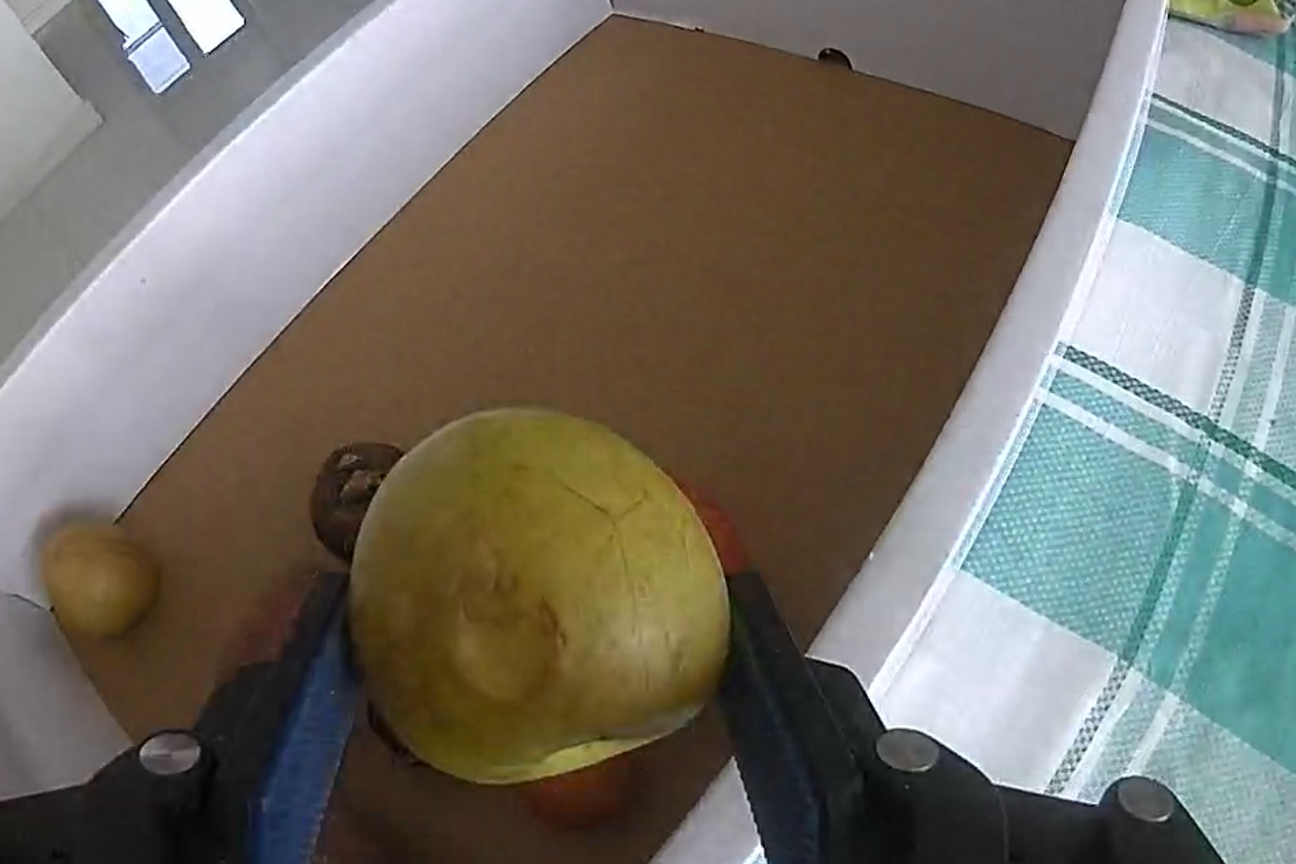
The true width of the big yellow-green round fruit at <538, 616> is five centimetres.
The distance between the lens and the big yellow-green round fruit at <538, 616> is nine centimetres.
